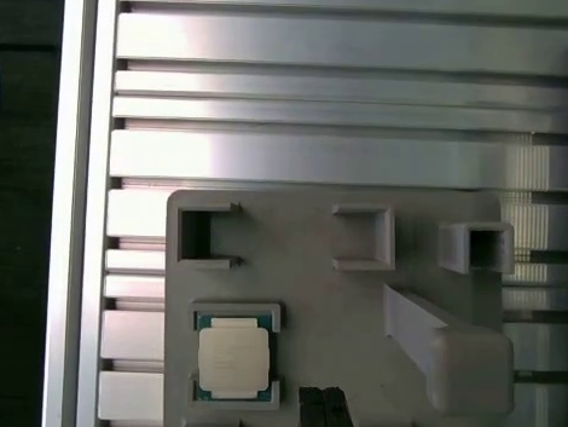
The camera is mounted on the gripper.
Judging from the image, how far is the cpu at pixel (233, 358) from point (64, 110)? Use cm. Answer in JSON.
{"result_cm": 19.7}
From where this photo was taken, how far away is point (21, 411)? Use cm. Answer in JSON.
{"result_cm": 119.0}
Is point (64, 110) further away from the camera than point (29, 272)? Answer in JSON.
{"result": false}
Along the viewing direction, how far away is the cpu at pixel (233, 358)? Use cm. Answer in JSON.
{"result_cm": 29.4}
